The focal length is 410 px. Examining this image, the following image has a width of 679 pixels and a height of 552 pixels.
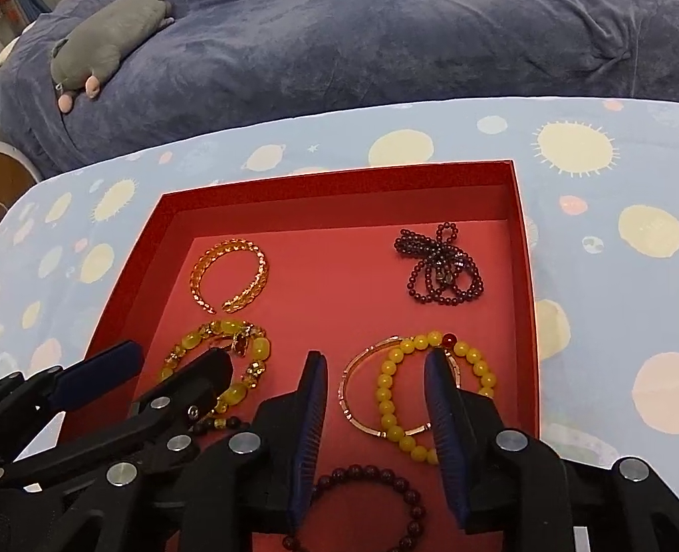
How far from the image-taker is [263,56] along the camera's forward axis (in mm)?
720

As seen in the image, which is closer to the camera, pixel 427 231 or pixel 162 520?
pixel 162 520

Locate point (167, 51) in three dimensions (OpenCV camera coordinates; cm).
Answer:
(-42.4, -53.1, 82.6)

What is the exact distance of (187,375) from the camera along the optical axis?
14.1 cm

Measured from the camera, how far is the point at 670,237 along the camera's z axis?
0.641 ft

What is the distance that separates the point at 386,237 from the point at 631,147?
20.4 cm

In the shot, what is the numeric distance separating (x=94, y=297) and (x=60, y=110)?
0.943m

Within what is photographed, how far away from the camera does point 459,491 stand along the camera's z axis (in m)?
0.071

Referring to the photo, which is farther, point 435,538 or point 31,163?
point 31,163

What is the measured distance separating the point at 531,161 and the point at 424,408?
189mm

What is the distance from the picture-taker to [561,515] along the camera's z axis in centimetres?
5.4

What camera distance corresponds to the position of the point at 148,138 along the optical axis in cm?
87.5

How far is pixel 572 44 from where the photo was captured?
56.3 cm

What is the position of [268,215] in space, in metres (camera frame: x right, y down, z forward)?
(-0.049, -0.041, 0.278)

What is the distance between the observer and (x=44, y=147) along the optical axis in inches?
37.37

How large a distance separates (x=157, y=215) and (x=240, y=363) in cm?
12.4

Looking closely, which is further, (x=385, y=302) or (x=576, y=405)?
(x=385, y=302)
